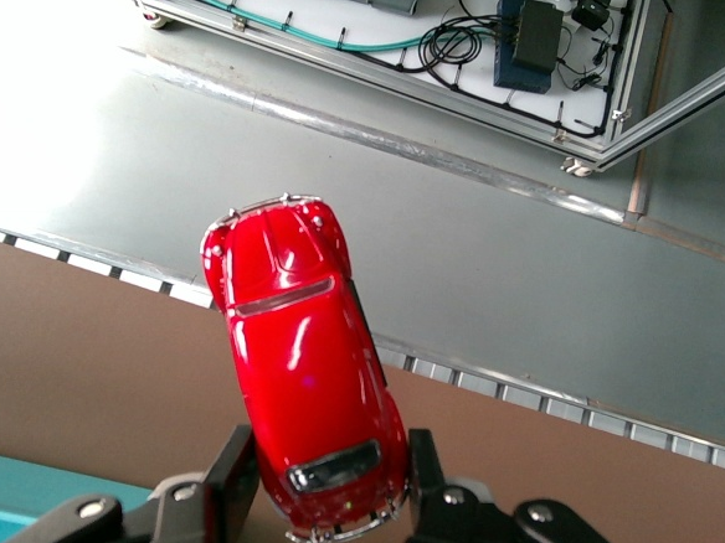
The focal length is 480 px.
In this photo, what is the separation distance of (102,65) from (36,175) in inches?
12.09

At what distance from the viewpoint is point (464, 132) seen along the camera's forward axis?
4.075ft

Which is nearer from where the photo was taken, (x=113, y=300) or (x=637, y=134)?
(x=113, y=300)

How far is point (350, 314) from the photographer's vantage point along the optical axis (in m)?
0.14

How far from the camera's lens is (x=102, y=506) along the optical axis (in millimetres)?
108

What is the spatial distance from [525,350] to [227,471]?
115.1 cm

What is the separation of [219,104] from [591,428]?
1091mm

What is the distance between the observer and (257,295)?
137mm

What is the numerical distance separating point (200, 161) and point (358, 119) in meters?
0.40

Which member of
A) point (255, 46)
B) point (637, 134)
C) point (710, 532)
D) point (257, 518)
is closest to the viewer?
point (257, 518)

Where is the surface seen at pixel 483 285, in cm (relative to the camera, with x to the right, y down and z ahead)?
(30.1, 3.6, 119.2)

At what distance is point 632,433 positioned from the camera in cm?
40.5

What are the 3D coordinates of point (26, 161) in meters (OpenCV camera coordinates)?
(-0.776, -0.254, 1.110)

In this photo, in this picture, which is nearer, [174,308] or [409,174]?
[174,308]

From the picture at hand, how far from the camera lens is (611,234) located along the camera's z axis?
4.126 ft

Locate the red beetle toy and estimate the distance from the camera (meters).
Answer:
[299,363], 0.131 meters

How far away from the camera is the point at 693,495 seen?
1.316 feet

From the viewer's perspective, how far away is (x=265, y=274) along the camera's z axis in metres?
0.14
